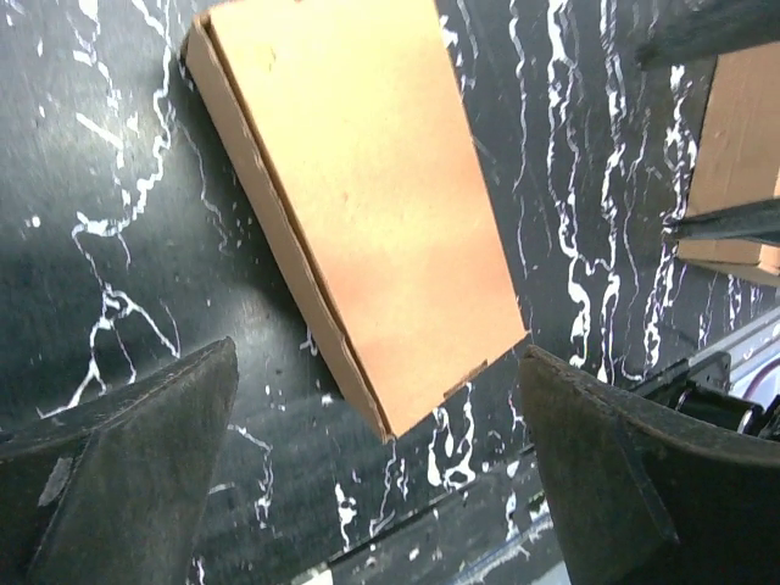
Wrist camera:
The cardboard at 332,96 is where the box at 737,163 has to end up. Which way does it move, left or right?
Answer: left
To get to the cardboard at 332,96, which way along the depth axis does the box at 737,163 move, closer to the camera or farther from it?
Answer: closer
